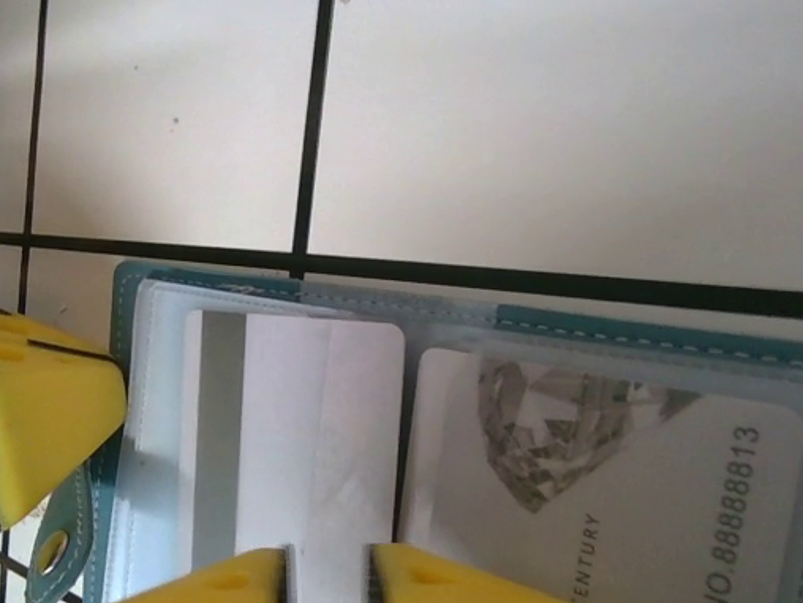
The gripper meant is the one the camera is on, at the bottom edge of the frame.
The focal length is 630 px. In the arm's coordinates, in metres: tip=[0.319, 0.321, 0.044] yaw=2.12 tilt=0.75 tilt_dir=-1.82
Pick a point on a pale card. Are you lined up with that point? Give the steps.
Pale card: at (285, 390)
Spot straight below the gripper: (394, 546)
Error right in the picture ≈ -0.023 m
Error up in the picture ≈ 0.028 m
Picture right, in the arm's axes = (cos(yaw), sin(yaw)) = (cos(2.12), sin(2.12)) = (-0.522, 0.853)
Picture up, in the arm's axes = (-sin(yaw), cos(yaw)) = (-0.853, -0.522)
Move = error right × picture right + error up × picture up = -0.023 × (-0.522, 0.853) + 0.028 × (-0.853, -0.522) = (-0.012, -0.034) m
Target = tip + move = (0.319, 0.321) + (-0.012, -0.034) = (0.307, 0.287) m
Length of the move = √((-0.012)² + (-0.034)²) = 0.036 m
Lined up (within 0.02 m)? 0.036 ≥ 0.02, so no
